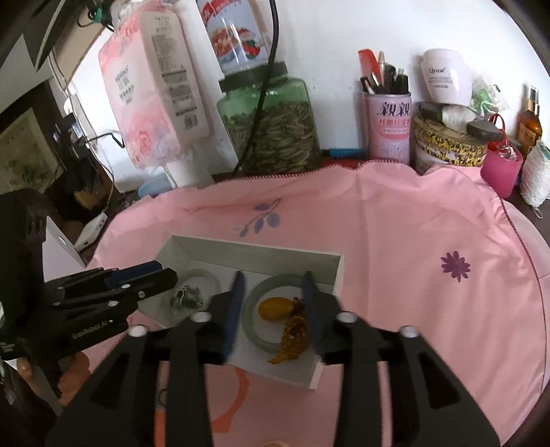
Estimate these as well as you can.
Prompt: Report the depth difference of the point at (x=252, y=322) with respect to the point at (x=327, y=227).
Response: About -5.6 centimetres.

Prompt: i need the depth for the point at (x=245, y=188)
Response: About 24.5 centimetres.

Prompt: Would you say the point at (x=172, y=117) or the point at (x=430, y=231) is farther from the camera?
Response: The point at (x=172, y=117).

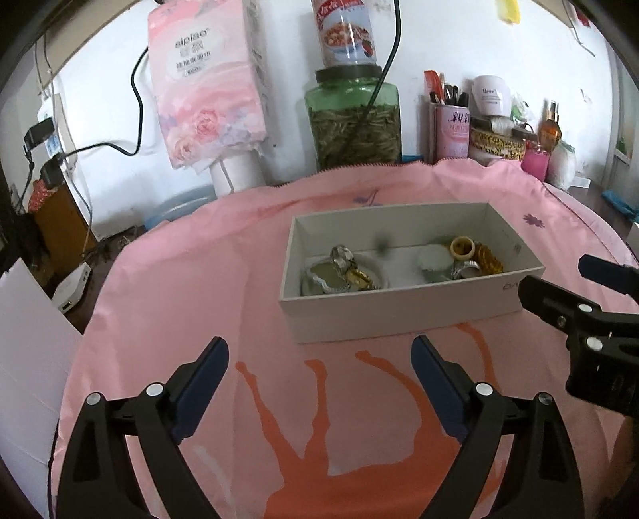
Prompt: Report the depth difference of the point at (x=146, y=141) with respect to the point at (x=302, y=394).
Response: About 15.9 centimetres.

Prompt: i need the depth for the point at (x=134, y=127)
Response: About 27.1 centimetres.

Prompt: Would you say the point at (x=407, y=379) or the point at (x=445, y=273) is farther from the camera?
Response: The point at (x=445, y=273).

